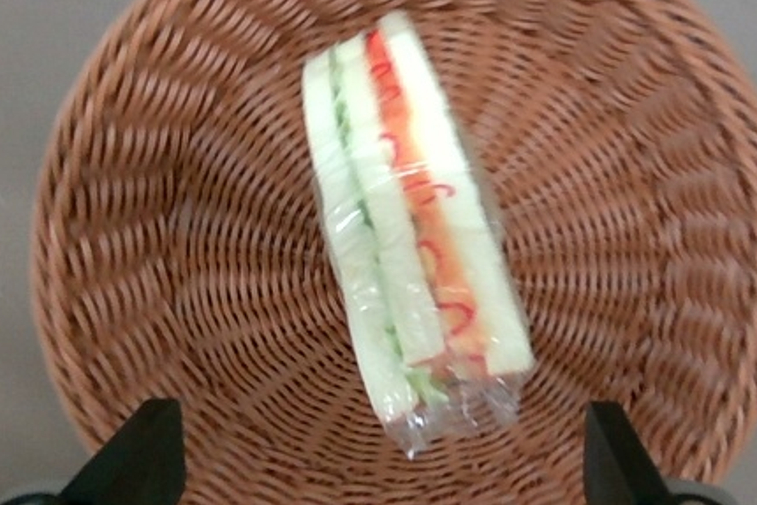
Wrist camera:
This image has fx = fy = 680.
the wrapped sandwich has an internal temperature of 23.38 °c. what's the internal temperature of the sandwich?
the sandwich's internal temperature is 23.38 °c.
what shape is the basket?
round, like a shallow bowl
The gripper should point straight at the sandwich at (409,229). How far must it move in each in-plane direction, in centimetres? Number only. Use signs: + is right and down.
[+0.3, -3.3]
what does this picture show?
it shows a plastic-wrapped sandwich lying in a brown wicker basket, with two black gripper fingers at the bottom edge.
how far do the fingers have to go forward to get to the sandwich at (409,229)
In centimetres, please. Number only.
5.4
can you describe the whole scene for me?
a sandwich in clear plastic wrap is lying in a round brown woven basket, with its white bread and green and orange-red filling showing. the basket sits on a plain gray surface. two dark gripper fingers poke in at the bottom left and bottom right.
